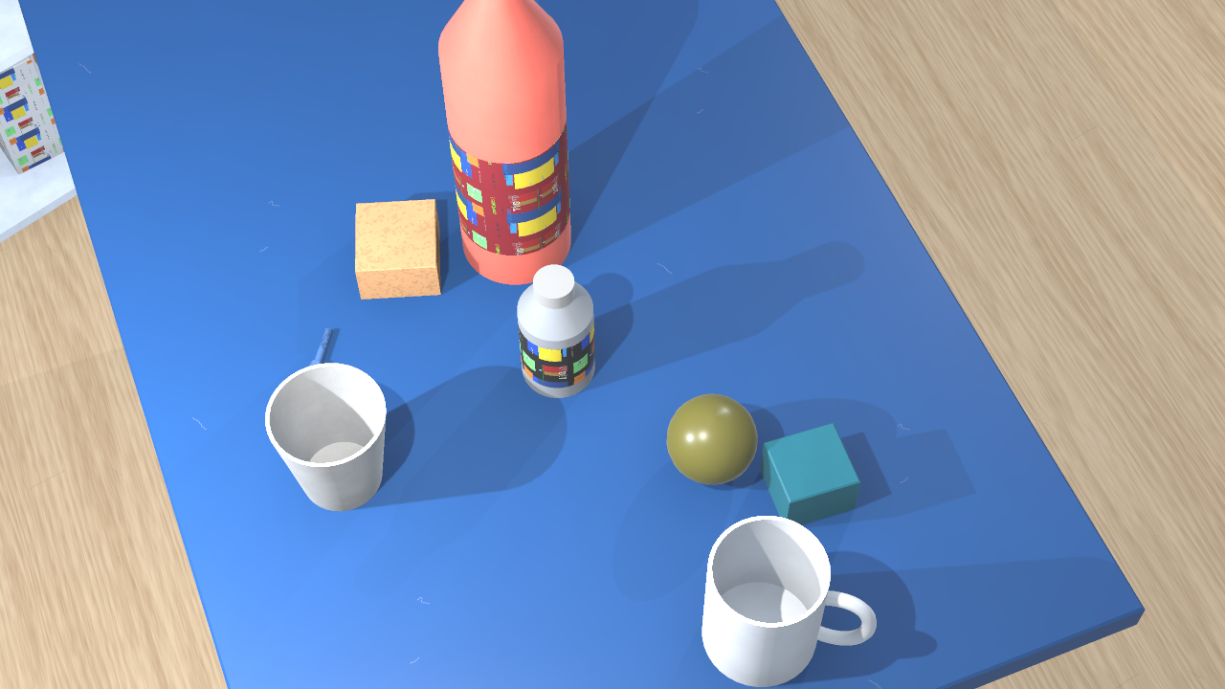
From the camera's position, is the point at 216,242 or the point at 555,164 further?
the point at 216,242

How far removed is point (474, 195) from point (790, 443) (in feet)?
0.984

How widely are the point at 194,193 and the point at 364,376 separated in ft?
0.989

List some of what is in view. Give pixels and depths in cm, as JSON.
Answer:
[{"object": "ball", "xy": [712, 439], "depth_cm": 130.9}, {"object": "cup", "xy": [330, 432], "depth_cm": 136.5}]

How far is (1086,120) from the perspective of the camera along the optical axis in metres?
2.520

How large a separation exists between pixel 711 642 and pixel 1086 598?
276 mm

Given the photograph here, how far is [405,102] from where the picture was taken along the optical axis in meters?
1.560

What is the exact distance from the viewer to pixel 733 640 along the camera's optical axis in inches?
48.16

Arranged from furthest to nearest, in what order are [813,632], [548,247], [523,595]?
[548,247] > [523,595] > [813,632]

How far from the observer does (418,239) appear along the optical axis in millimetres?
1433

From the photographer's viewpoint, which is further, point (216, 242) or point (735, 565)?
point (216, 242)

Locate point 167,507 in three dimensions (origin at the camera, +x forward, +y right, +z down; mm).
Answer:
(2202, -536, 196)

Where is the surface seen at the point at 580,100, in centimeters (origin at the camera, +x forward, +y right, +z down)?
(156.1, -2.7, -20.8)

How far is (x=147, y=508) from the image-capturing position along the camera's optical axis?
2201mm

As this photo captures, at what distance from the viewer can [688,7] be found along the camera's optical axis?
161.8cm

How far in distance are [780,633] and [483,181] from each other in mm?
402

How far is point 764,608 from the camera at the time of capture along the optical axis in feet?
4.269

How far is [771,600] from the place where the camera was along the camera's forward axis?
130.4 centimetres
